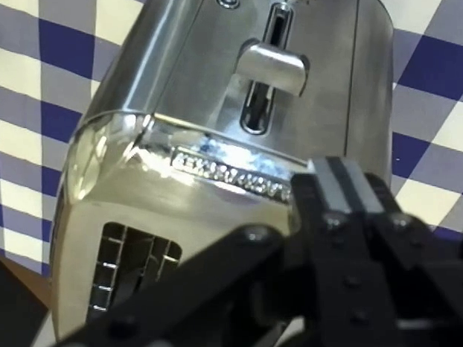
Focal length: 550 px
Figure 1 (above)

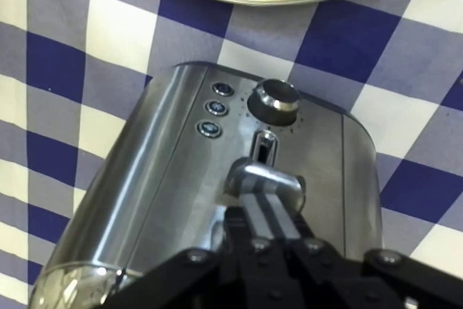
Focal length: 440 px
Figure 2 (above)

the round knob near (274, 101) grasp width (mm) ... 25
